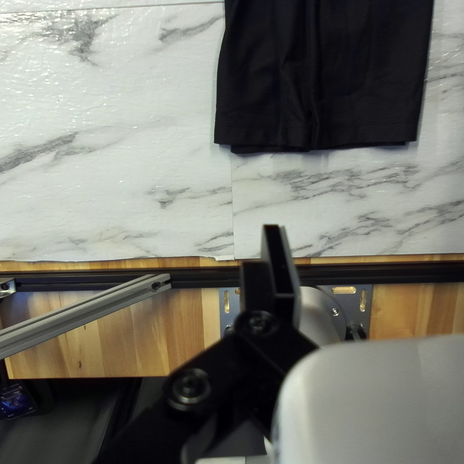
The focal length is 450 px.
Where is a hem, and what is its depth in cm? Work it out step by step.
Position in the image: (318, 142)
Edges: (316, 137), (416, 133)
Size in the image = sqrt((416 - 316)**2 + (137 - 133)**2) = 100 px
Actual size ~ 10.3 cm
Distance = focal length * actual size / size in the image = 450 * 10.3 / 100 = 46.4 cm
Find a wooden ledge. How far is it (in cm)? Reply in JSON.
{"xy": [103, 331], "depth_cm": 58.7}
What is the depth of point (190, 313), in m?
0.575
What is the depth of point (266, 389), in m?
0.105
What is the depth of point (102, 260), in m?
0.548
